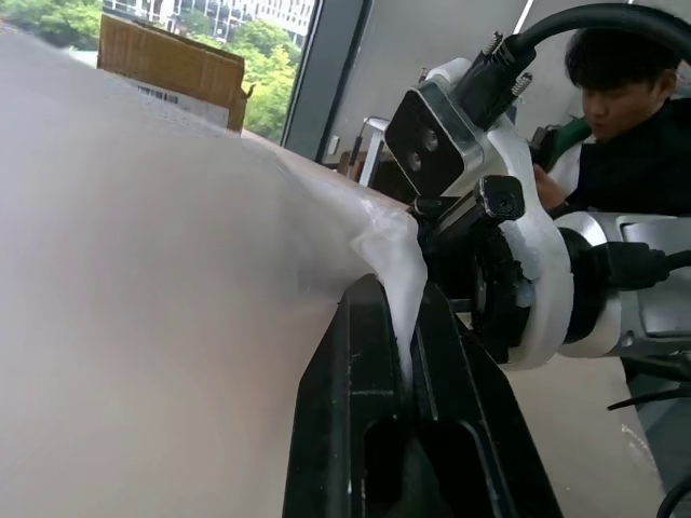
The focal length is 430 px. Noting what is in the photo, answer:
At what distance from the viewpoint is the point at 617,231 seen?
0.533 feet

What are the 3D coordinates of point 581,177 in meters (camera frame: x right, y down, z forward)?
(0.516, -0.189, 0.922)

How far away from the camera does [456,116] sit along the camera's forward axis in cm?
13.5

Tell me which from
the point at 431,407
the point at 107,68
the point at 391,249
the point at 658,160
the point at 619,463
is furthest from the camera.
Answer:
the point at 658,160

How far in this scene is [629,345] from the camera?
16.0 centimetres

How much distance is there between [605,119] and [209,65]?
842 mm

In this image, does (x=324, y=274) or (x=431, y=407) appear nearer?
(x=431, y=407)

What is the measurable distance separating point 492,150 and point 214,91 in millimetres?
363

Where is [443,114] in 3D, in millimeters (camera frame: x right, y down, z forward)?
(31, -48, 136)

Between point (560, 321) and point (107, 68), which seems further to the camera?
point (107, 68)

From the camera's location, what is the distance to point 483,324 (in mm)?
127

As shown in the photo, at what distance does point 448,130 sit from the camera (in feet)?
0.447

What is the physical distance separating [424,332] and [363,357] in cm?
1.2

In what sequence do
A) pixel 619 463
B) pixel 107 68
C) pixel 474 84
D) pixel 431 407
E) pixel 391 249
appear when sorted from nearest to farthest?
pixel 431 407
pixel 391 249
pixel 474 84
pixel 619 463
pixel 107 68

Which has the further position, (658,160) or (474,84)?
(658,160)

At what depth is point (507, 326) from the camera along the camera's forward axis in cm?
13.3

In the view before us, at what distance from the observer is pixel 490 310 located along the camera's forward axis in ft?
0.410

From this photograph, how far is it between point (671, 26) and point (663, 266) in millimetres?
82

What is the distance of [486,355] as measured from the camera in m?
0.066

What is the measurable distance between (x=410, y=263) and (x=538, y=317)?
7.8 centimetres

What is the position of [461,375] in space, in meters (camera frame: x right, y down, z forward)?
(0.017, 0.016, 0.062)

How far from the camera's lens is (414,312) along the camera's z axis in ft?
0.235

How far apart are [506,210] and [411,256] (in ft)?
0.133
